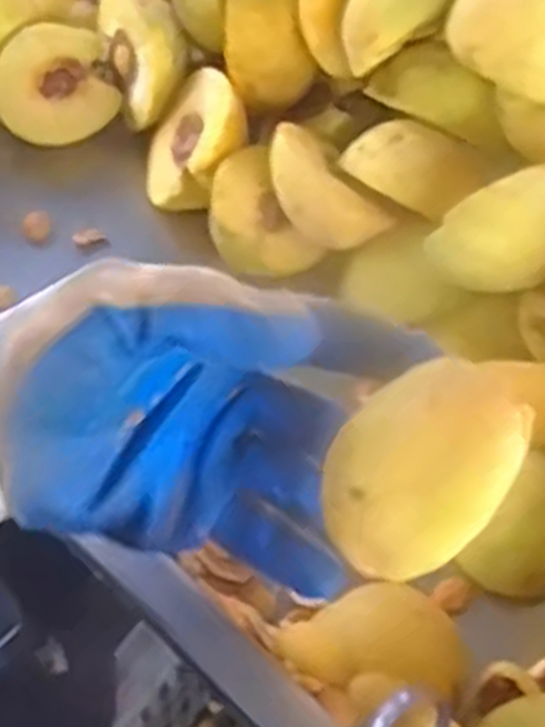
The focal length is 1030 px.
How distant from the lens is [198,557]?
1.355 ft

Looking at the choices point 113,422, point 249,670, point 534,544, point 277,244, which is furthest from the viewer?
point 277,244

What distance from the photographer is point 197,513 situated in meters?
0.339

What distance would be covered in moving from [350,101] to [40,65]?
16.5 cm

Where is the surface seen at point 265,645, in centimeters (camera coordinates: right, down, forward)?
(-0.2, 10.5, 37.4)

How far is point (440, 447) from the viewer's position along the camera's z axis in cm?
28.9

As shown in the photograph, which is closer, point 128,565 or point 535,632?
point 128,565

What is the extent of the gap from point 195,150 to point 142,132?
59 millimetres

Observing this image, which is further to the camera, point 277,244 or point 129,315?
point 277,244

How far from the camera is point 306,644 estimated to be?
1.255 ft

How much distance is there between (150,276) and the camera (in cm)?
29.1

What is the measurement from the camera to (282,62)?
52.2 centimetres

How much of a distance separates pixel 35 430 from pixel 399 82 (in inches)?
10.11

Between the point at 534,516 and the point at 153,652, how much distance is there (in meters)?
0.225

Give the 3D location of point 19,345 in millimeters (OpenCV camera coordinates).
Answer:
(-73, -5, 296)

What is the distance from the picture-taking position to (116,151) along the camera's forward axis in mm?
582

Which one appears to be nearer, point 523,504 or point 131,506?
point 131,506

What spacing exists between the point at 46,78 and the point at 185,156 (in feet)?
0.302

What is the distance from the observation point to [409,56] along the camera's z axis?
0.485 m

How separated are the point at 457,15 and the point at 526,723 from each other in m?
0.283

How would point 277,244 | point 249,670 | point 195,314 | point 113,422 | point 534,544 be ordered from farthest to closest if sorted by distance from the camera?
point 277,244
point 534,544
point 249,670
point 113,422
point 195,314

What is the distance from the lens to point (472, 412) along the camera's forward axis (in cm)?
29.2

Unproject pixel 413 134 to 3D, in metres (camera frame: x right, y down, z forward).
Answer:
(0.062, -0.100, 0.481)
